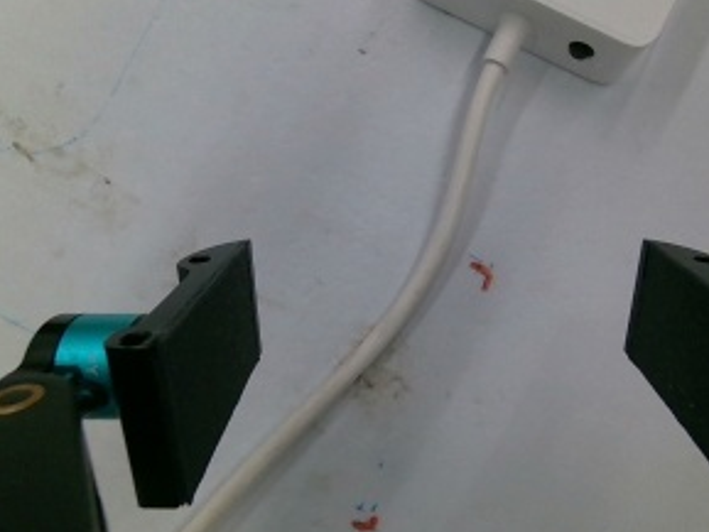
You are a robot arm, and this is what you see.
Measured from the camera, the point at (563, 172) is one hundred eighty-eight millimetres away.
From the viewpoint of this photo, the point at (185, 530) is one hundred eighty-four millimetres away.
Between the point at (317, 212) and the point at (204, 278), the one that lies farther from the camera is the point at (317, 212).
